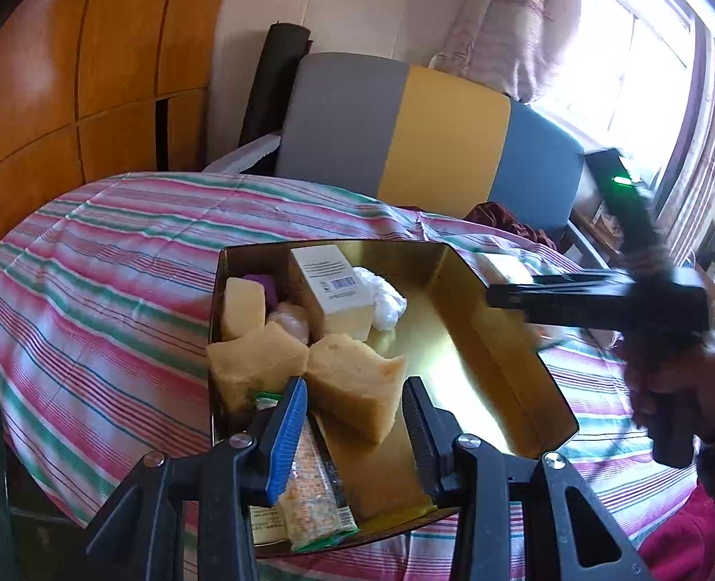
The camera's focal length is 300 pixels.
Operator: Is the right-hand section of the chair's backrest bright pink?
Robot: No, it's blue.
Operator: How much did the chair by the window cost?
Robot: I can't tell from the photo.
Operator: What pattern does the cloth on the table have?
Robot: Multicoloured stripes.
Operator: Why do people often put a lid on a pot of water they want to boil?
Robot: It traps heat, so it boils sooner.
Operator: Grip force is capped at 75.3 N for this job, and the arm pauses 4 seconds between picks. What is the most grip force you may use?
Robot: 75.3 N.
Operator: Which is farther from the spot the photo was taken from, the white carton at x=334, y=284 or the point at x=312, y=490?
Robot: The white carton.
